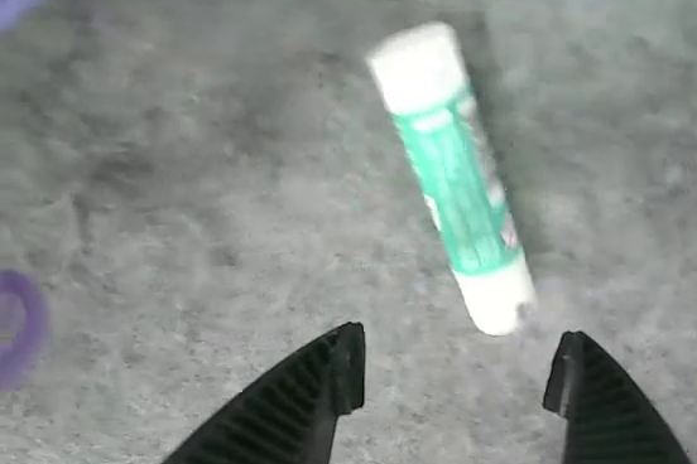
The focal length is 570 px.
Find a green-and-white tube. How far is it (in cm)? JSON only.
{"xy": [453, 194], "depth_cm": 14.5}
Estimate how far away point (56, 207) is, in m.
0.167
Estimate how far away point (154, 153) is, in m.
0.156
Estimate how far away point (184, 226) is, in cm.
16.8
